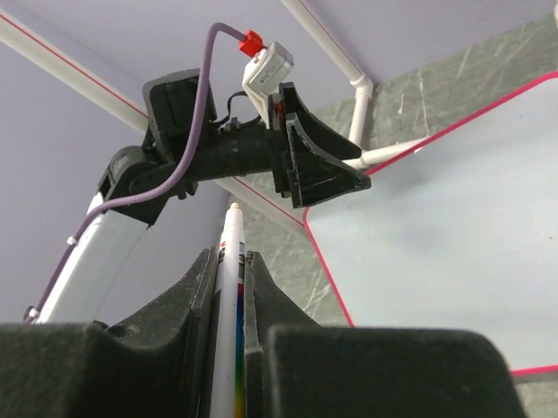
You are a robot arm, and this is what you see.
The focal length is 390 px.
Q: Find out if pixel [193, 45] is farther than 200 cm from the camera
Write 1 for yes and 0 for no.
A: 0
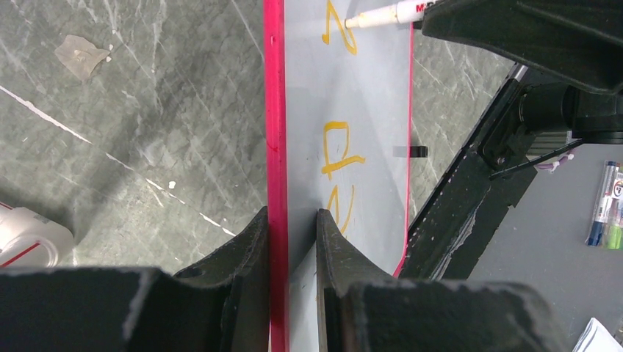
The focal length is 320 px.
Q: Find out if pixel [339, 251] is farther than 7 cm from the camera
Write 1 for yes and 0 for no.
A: 1
